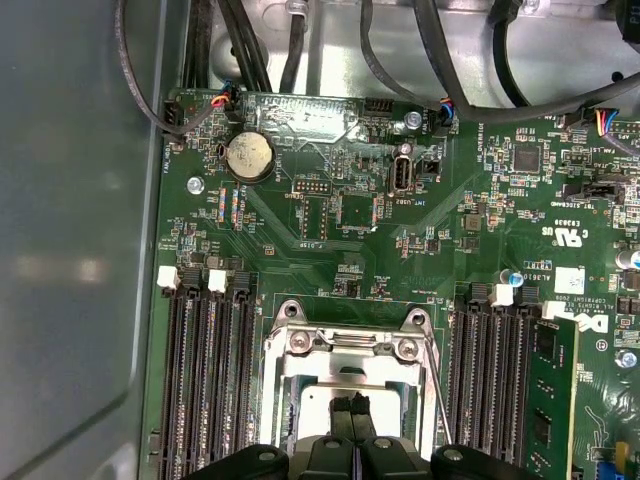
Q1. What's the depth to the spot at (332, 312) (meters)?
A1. ~0.175 m

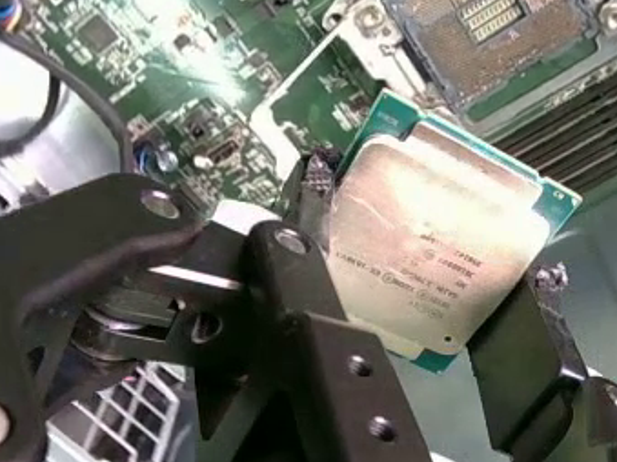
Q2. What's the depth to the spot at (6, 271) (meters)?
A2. ~0.082 m

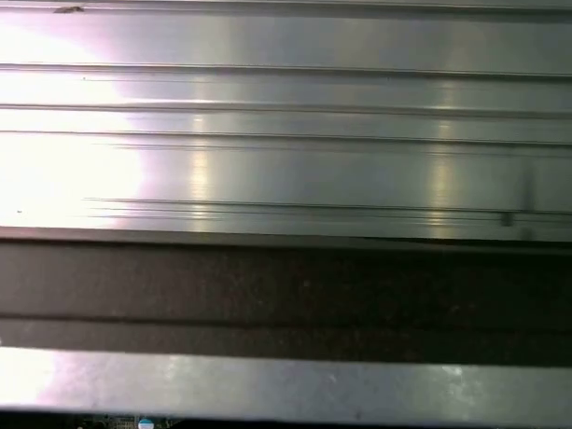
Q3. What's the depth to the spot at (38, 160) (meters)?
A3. ~0.221 m

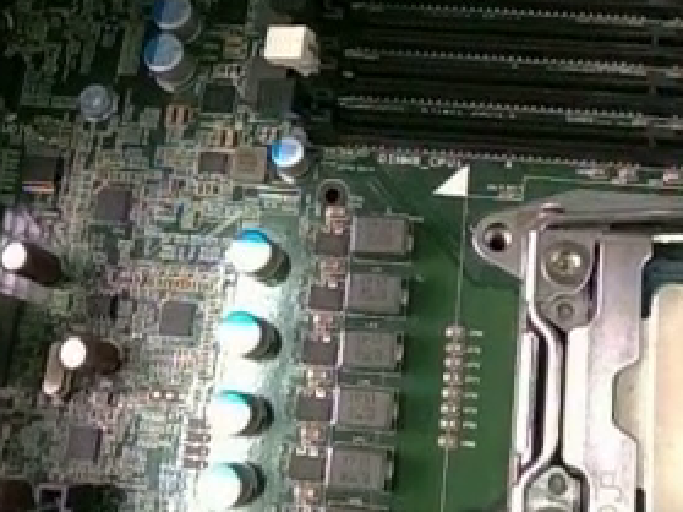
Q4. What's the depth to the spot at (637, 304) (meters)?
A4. ~0.168 m

